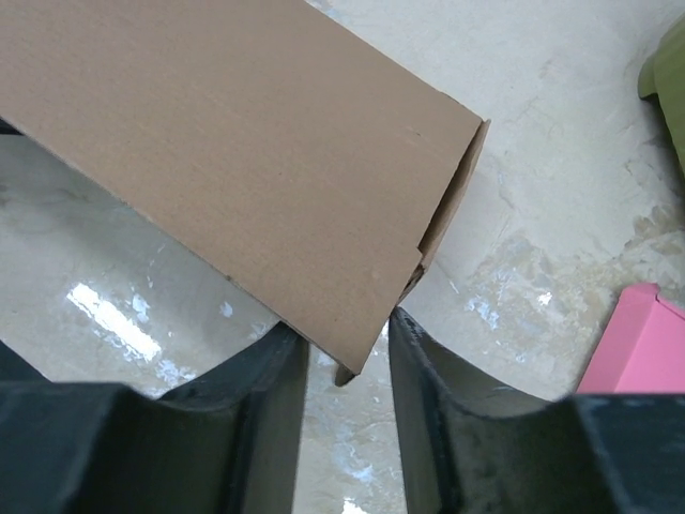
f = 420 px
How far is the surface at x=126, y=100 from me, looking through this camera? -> 15.4 cm
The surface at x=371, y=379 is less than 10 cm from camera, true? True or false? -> False
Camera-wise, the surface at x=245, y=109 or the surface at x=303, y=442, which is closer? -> The surface at x=245, y=109
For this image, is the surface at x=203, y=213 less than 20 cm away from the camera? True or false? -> True
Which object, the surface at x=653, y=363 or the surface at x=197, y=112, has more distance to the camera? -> The surface at x=653, y=363
